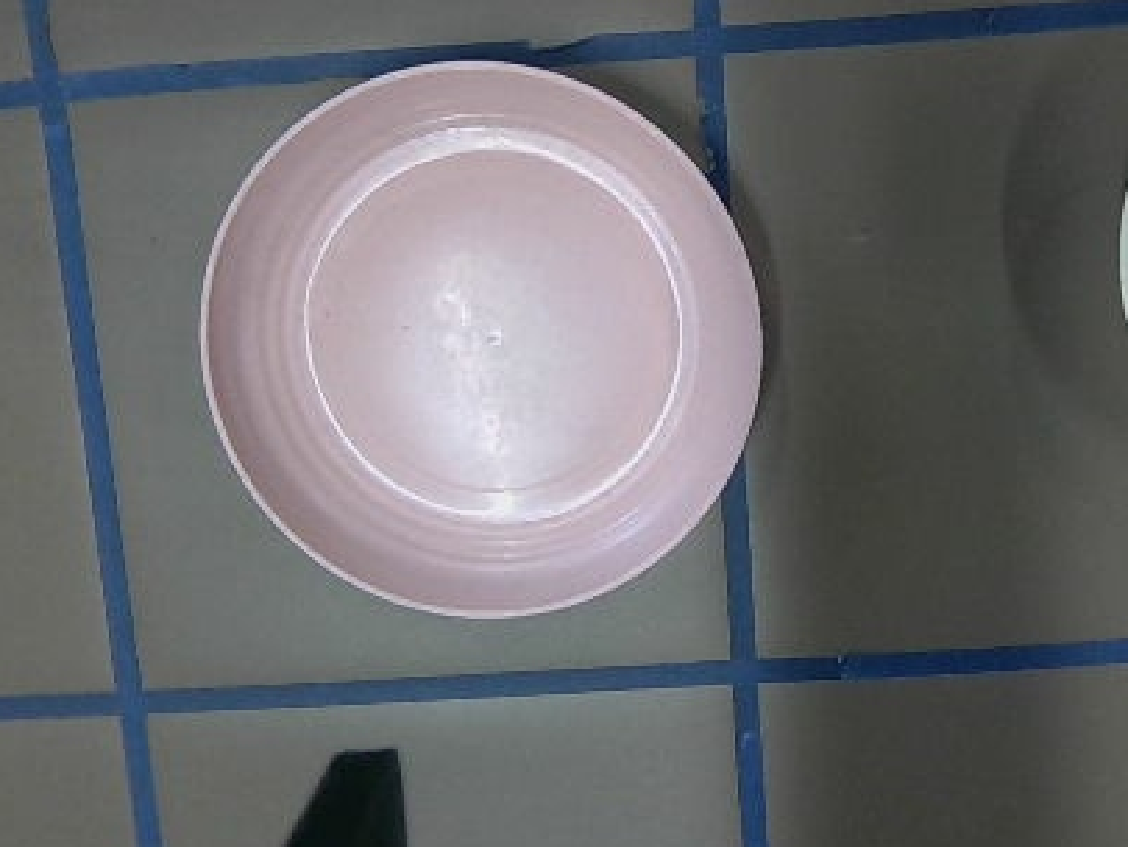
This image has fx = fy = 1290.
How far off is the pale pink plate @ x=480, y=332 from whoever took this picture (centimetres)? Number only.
48.7
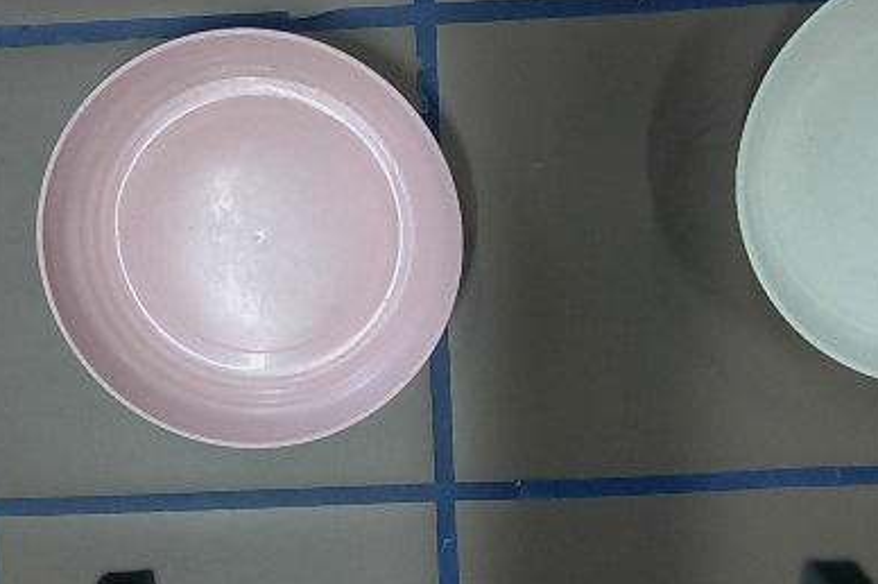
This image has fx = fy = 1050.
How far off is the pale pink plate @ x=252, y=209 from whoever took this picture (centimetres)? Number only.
51.7
